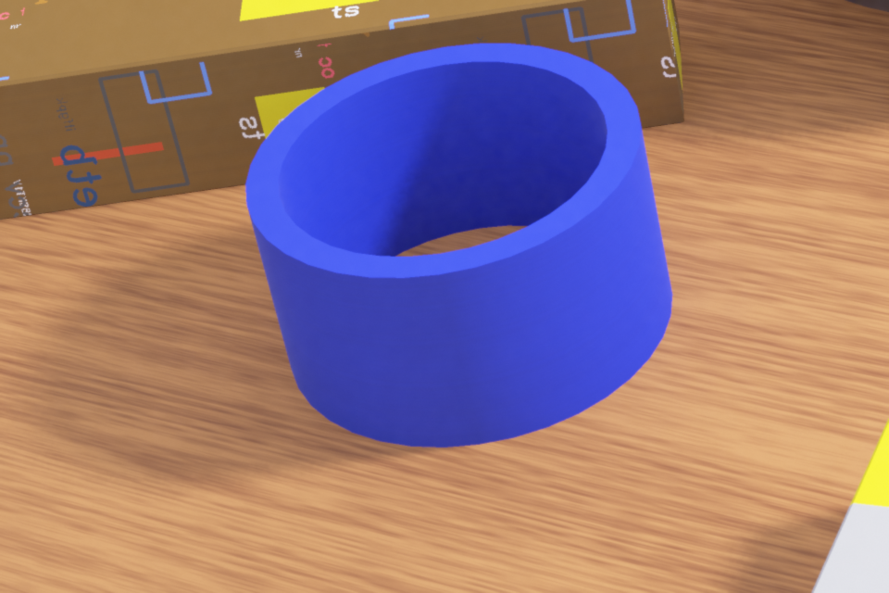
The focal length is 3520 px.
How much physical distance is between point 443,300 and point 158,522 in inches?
3.31

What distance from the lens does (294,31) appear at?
0.87 m

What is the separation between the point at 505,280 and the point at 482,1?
119mm

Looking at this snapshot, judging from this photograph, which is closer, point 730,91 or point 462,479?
point 462,479

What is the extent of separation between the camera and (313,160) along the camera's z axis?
822 mm

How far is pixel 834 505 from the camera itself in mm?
749

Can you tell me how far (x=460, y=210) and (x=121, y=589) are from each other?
13.9cm

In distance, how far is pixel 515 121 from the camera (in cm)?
83.3

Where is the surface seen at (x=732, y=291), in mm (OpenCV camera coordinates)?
(67, -1, 816)

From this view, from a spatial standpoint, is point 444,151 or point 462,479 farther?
point 444,151

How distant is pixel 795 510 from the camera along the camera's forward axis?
29.53 inches

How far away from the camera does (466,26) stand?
85.9 cm

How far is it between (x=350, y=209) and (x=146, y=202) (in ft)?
0.25

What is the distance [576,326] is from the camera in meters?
0.78

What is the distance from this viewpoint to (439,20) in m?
0.86

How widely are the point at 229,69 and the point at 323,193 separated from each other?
0.06 meters

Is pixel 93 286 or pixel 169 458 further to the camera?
pixel 93 286

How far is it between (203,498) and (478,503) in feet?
0.21

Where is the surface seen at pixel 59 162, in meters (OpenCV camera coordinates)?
(-0.097, -0.034, 0.886)

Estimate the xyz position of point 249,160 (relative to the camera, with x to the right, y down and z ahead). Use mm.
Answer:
(-49, -34, 885)

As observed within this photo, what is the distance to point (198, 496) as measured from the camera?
0.79 metres
